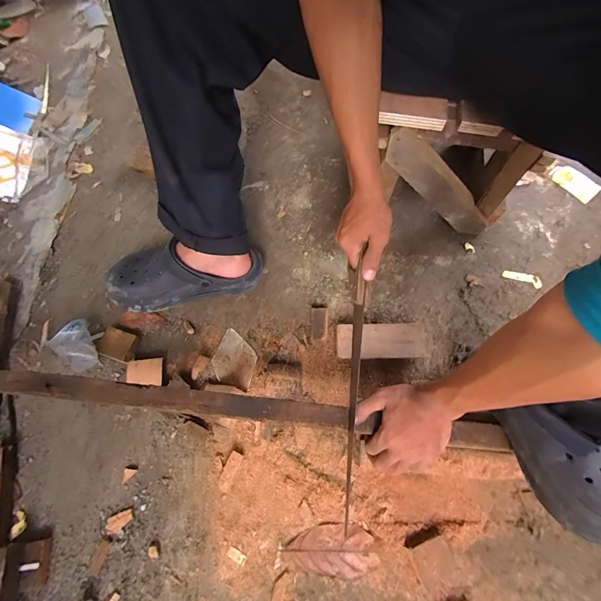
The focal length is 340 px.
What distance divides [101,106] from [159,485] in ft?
2.876

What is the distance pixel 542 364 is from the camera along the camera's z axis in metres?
0.260

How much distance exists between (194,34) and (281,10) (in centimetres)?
11.5

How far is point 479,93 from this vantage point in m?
0.381

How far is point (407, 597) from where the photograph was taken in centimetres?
48.3

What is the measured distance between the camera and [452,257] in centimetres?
67.5

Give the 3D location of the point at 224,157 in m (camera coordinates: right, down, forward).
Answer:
(-0.110, -0.207, 0.491)

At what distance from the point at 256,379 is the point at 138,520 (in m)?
0.272

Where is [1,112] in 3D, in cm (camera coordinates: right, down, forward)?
(-68.4, -43.0, 77.4)

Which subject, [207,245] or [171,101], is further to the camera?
[207,245]

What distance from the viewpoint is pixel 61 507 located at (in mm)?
529

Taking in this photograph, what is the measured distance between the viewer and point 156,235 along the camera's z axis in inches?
27.46

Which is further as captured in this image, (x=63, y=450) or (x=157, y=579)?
(x=63, y=450)

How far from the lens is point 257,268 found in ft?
2.027

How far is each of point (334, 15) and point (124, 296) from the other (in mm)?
499

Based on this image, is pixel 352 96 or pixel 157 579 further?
pixel 157 579

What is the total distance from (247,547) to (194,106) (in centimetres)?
61.6

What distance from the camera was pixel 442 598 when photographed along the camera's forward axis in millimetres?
485

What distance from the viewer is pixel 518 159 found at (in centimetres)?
52.4

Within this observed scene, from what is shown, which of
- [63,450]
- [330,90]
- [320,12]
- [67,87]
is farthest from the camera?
[67,87]

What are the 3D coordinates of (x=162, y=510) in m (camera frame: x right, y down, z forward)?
(-0.214, 0.325, 0.526)

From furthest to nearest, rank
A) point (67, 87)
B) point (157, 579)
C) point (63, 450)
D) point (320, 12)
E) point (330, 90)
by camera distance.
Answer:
point (67, 87)
point (63, 450)
point (157, 579)
point (330, 90)
point (320, 12)

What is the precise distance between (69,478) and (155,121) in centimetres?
56.7
